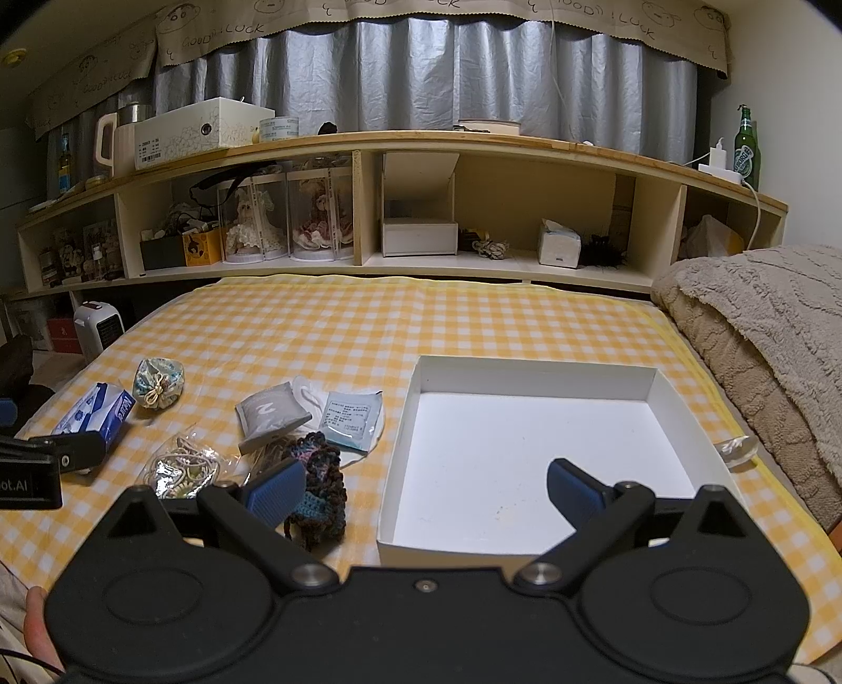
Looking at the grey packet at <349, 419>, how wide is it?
6.2 centimetres

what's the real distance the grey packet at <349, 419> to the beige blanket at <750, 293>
61.6 centimetres

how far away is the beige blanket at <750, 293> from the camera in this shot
45.2 centimetres

